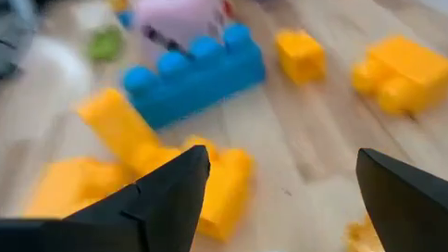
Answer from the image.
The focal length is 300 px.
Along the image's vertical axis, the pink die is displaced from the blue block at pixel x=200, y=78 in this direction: up.
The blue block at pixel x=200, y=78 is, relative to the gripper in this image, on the left.
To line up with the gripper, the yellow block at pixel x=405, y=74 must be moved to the left in this image.
